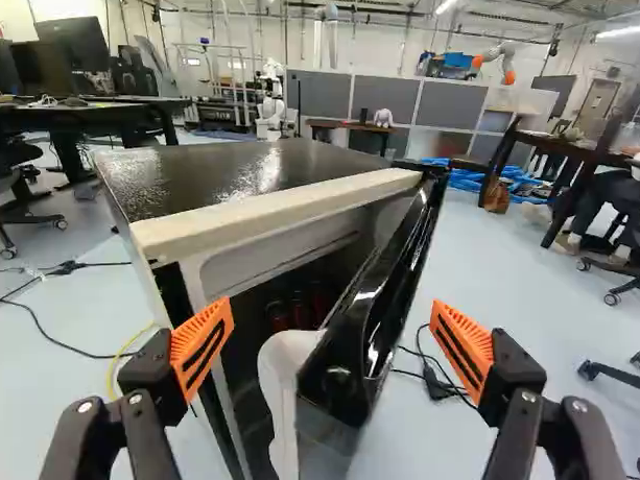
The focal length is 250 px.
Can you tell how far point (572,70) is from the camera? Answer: About 541.9 centimeters from the camera.
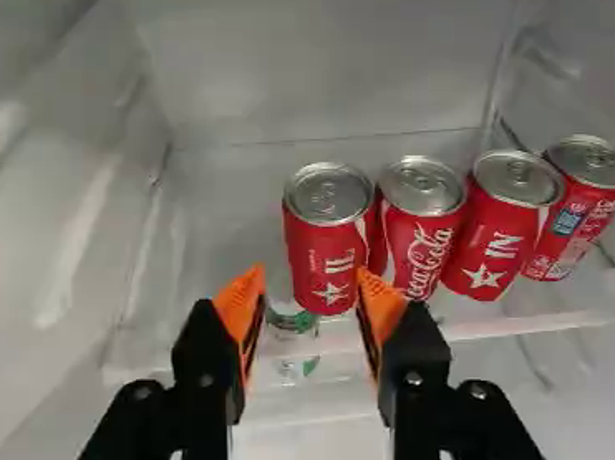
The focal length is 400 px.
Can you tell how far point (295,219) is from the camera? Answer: About 23.1 centimeters from the camera.
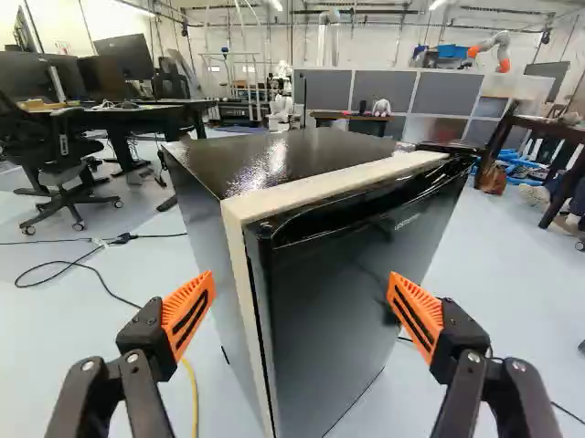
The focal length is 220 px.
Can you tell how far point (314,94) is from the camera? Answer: About 304.7 centimeters from the camera.
